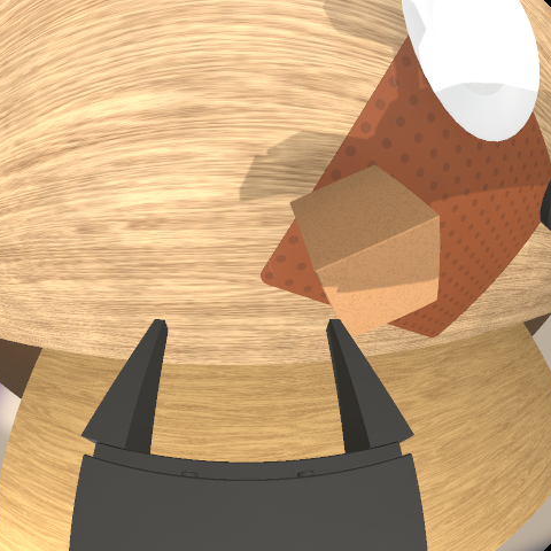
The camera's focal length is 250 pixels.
For the fingertips to be even with the point at x=172, y=69, the arm must advance 9.9cm.
In the pointing direction, the distance still to close between the jaws and the box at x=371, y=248 is 2.1cm.
The left/right displacement of the box relative to the tool tip is 6.0cm to the right.
The left/right gap between the gripper fingers and the point at x=172, y=69 measures 4.6cm to the left.
